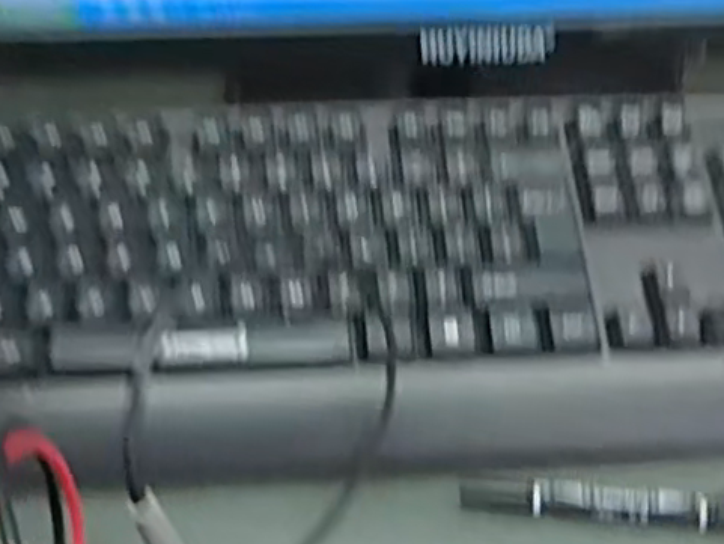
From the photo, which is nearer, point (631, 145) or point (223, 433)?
point (223, 433)

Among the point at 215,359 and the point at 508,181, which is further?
the point at 508,181

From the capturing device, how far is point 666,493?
1.161 ft

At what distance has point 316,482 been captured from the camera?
0.355m

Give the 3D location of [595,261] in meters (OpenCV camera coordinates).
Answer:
(0.095, -0.004, 0.389)

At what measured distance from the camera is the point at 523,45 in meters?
0.403

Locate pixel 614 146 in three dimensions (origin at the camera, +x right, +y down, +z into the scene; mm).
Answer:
(110, -54, 415)

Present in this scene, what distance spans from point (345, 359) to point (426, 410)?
36 mm

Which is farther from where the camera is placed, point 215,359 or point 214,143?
point 214,143

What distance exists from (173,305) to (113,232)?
0.041m

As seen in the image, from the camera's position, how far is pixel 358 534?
0.351 m

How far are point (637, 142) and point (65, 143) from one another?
0.245 metres

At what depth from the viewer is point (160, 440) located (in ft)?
1.163

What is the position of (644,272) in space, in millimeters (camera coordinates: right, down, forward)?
(115, 0, 388)

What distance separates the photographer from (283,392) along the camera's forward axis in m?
0.363

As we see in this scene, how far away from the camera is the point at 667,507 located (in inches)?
13.89

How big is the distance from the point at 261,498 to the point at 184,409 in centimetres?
4.3

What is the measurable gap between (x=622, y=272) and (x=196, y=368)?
0.568 feet

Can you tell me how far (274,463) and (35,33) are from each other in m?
0.196

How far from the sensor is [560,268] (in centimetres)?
38.6

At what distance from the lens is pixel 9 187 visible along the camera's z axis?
0.395m
